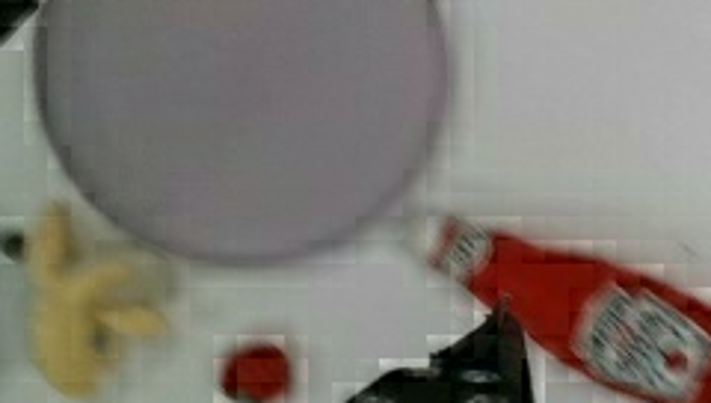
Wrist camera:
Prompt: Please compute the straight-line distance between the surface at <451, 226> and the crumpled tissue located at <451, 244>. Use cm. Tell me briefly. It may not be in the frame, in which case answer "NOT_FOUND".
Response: NOT_FOUND

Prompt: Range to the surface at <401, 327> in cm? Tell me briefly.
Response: I'd estimate 56.6 cm.

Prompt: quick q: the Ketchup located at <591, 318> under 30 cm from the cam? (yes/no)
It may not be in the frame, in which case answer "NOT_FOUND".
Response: no

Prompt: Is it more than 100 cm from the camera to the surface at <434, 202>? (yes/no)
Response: no

